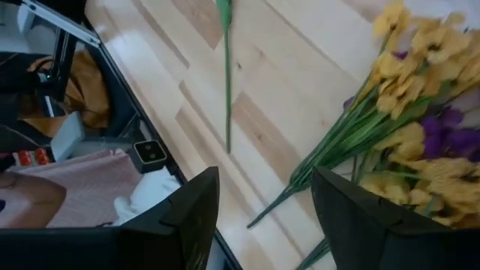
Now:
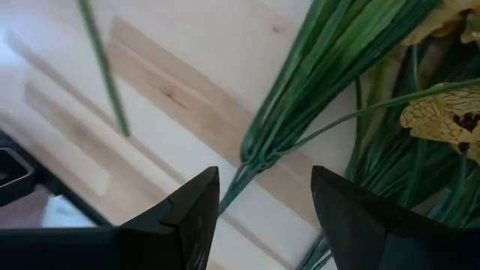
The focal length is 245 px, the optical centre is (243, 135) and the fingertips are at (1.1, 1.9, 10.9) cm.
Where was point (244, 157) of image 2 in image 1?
[291, 180]
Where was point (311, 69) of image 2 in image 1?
[331, 148]
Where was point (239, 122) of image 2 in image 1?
[293, 162]
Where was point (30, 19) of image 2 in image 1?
[196, 79]
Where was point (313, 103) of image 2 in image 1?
[330, 163]
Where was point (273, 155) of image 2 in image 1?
[306, 183]
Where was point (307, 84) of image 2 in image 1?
[328, 154]
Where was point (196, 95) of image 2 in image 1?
[273, 142]
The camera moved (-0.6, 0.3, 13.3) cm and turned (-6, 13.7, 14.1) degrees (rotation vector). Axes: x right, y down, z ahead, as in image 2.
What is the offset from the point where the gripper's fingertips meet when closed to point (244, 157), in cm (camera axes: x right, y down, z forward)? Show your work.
Same point in image 1: (291, 180)
Lens distortion: small
Corrected for the turn = (291, 180) rotated by (6, -13.7, -14.1) degrees = (238, 148)
Shift in y = 148 − 157 = -9 px, too small to triangulate
Depth ≈ 15.1 cm
Right of the camera = (x − centre x) × depth / focal length = (244 − 243) × 15.1 / 245 = 0.1 cm
Down from the camera = (y − centre y) × depth / focal length = (157 − 135) × 15.1 / 245 = 1.4 cm
Offset = (right, down, depth) − fingertips = (0.1, 1.4, 15.1) − (1.1, 1.9, 10.9) = (-1.0, -0.5, 4.2) cm
Would the fingertips close on that exact spot? no
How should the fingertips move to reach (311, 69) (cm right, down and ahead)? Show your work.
Same point in image 1: (331, 148)
Lens distortion: small
Corrected for the turn = (331, 148) rotated by (6, -13.7, -14.1) degrees = (267, 109)
Shift in x = 267 − 311 = -44 px
Pixels from centre = 267 − 243 = 24 px
Depth = (focal length × move right − pixels from centre × move ahead) / shift = (245 × (-0.6) − 24 × 13.3) / (-44) = (-147 − 319.2) / (-44) = -466.2 / (-44) = 10.6 cm
Right of the camera = (x − centre x) × depth / focal length = (311 − 243) × 10.6 / 245 = 2.9 cm
Down from the camera = (y − centre y) × depth / focal length = (69 − 135) × 10.6 / 245 = -2.9 cm
Offset = (right, down, depth) − fingertips = (2.9, -2.9, 10.6) − (1.1, 1.9, 10.9) = (1.8, -4.8, -0.3) cm
Would the fingertips close on that exact spot? no
